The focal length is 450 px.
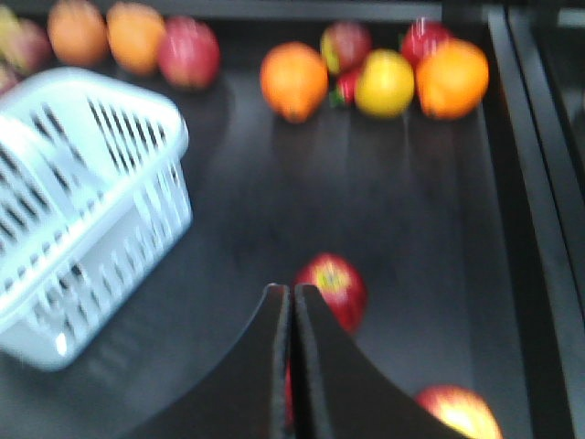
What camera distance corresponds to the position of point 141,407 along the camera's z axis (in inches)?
16.03

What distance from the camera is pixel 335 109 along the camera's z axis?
66.9cm

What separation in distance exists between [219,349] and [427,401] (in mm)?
196

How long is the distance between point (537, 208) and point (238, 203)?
327 millimetres

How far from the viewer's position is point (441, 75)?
23.26 inches

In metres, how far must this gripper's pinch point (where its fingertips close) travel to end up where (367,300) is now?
0.362

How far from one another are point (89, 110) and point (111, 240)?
7.49 inches

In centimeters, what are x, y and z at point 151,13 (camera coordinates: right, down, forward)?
(-23.6, -31.6, 75.6)

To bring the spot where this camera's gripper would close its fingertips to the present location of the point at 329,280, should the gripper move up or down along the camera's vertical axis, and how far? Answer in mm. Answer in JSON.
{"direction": "down", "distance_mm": 38}

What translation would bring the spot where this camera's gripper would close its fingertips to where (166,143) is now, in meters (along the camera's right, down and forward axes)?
(-0.115, -0.085, 0.291)

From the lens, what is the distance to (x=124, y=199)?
0.384 m

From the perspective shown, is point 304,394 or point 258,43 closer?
point 304,394

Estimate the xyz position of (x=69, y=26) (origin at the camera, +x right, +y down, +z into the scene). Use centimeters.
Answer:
(-35.6, -28.0, 72.1)

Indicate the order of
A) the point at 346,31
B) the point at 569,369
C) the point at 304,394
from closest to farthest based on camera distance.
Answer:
the point at 304,394, the point at 569,369, the point at 346,31

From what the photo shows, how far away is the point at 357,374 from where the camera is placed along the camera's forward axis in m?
0.076

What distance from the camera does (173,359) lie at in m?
0.433

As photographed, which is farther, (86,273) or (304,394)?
(86,273)

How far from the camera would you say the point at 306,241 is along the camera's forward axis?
0.516 metres

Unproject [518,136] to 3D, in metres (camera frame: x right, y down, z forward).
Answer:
(0.255, -0.076, 0.517)

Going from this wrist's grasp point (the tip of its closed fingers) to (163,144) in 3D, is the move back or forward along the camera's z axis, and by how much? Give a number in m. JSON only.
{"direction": "forward", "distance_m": 0.291}

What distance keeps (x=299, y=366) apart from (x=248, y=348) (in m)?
0.013

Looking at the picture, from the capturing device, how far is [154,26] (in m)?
0.707

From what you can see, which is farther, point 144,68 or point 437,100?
point 144,68

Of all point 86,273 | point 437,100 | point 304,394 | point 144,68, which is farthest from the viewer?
point 144,68

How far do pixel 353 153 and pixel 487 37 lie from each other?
275 mm

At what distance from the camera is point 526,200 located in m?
0.460

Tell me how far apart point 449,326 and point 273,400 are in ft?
1.373
